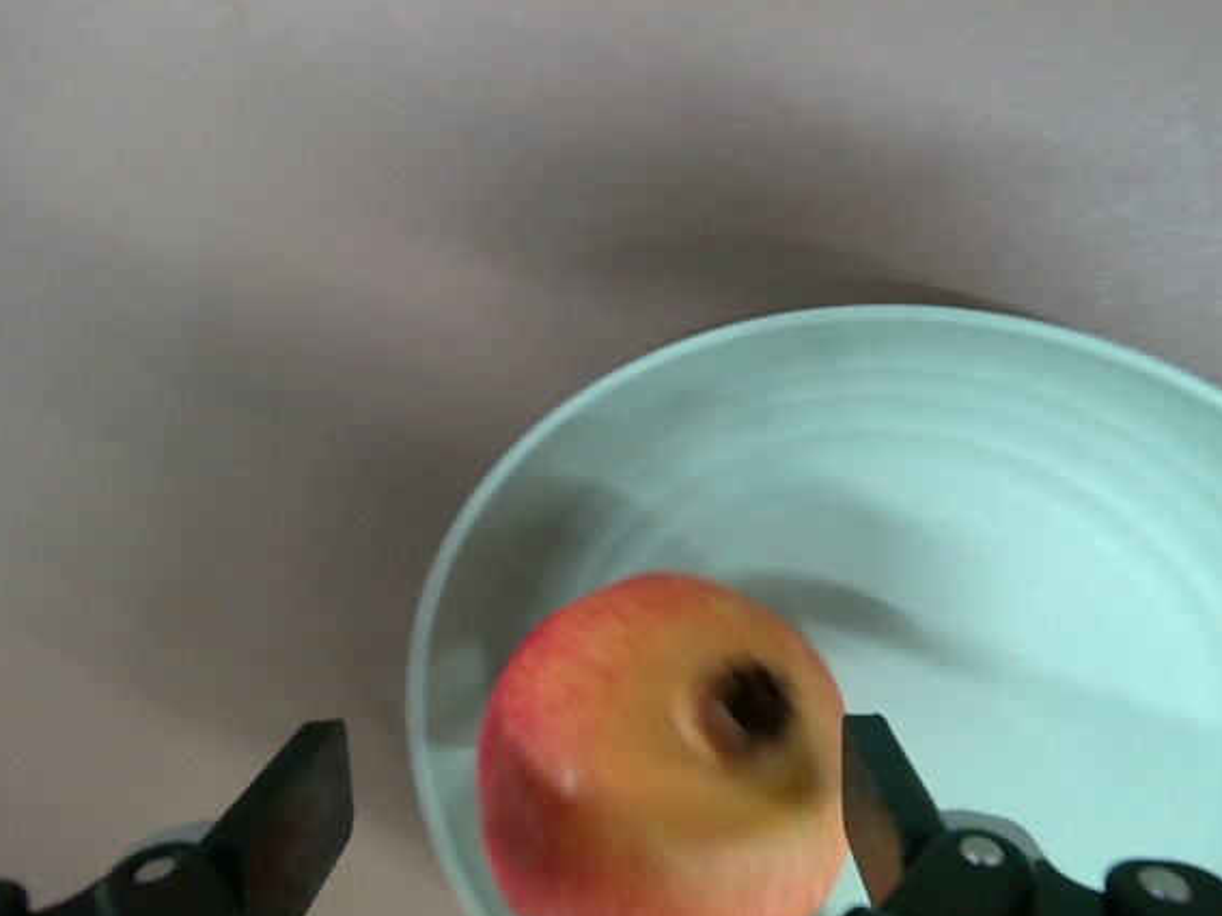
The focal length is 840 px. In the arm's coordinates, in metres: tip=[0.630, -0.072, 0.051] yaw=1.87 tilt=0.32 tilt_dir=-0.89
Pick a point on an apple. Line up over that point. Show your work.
Apple: pixel (664, 761)
Where the gripper would land: (596, 731)
Gap right in the image: about 0.016 m
Gap up in the image: about 0.001 m
Image right, in the arm's axes = (cos(yaw), sin(yaw)) = (cos(1.87), sin(1.87)) = (-0.295, 0.956)
Image up, in the arm's axes = (-sin(yaw), cos(yaw)) = (-0.956, -0.295)
Move = gap right * image right + gap up * image up = 0.016 * (-0.295, 0.956) + 0.001 * (-0.956, -0.295) = (-0.006, 0.015) m
Target = tip + move = (0.630, -0.072) + (-0.006, 0.015) = (0.624, -0.057) m
Distance to move = sqrt((-0.006)^2 + 0.015^2) = 0.016 m
Already lined up (within 0.02 m)? 0.016 < 0.02, so yes
